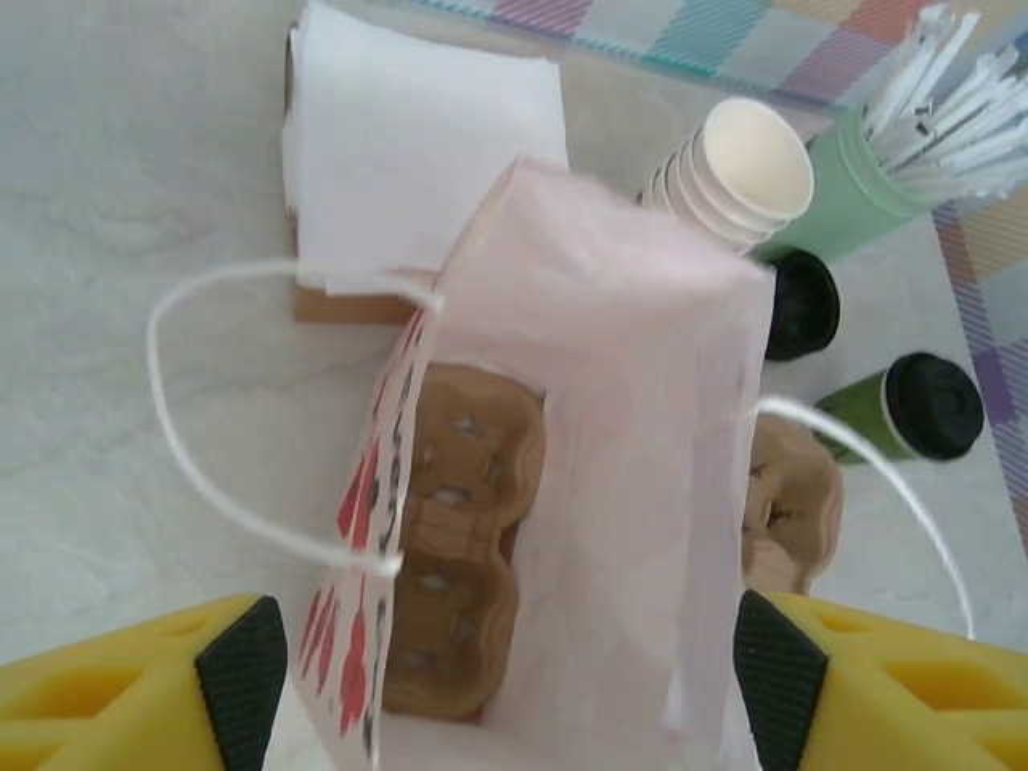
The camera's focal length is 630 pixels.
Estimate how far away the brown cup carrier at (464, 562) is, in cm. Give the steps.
Real span ≈ 21.4 cm
Opposite edges: (446, 720), (487, 373)
Span in the image = sqrt((487 - 446)^2 + (720 - 373)^2) = 349 px
Distance from the camera = focal length * real span / span in the image = 630 * 21.4 / 349 = 38.6 cm
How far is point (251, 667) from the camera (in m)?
0.082
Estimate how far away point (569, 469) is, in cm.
37.9
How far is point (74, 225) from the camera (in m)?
0.408
